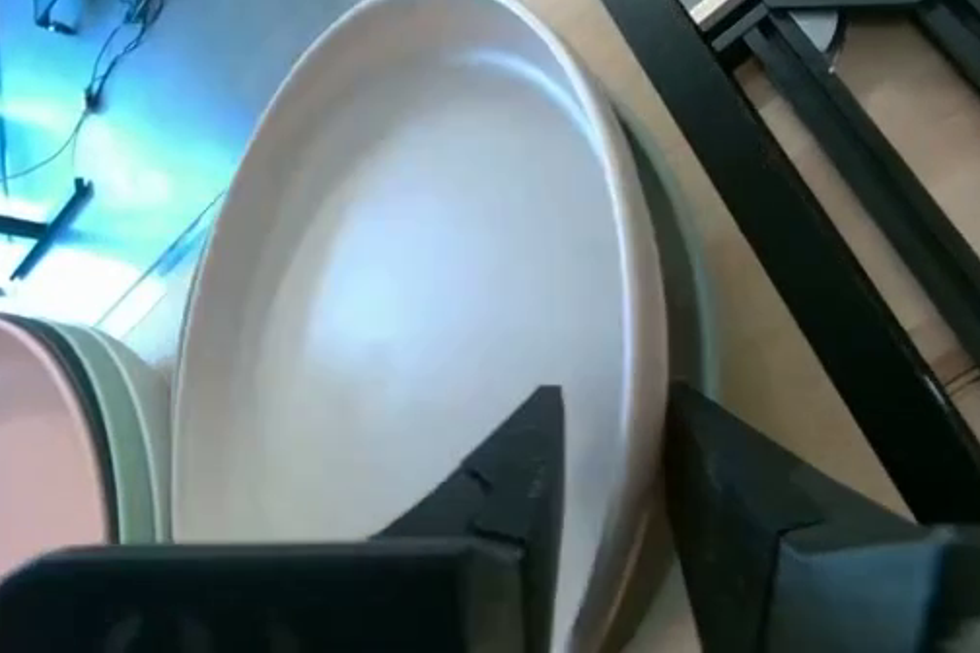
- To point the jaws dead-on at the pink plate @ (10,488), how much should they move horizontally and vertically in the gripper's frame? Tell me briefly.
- Go 0.224 m to the left and 0.098 m down.
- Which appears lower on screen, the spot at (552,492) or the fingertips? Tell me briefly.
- The spot at (552,492) is lower in the picture.
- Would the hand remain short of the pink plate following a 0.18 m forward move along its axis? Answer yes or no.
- No
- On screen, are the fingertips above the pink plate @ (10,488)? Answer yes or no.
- Yes.
